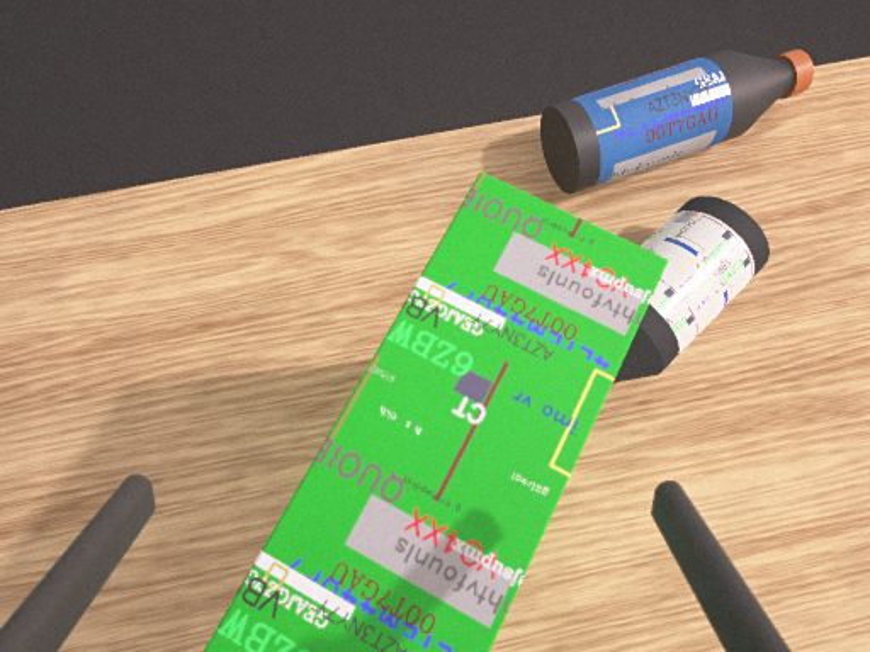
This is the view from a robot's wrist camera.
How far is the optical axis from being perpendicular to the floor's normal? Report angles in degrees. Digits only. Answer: 74
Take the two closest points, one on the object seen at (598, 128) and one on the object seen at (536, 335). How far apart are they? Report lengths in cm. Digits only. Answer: 13.1
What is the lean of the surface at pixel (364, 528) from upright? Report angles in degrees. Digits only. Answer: 90
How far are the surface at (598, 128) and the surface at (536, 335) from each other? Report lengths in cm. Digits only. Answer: 26.2
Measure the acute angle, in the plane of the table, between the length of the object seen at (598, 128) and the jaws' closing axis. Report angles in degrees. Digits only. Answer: 21
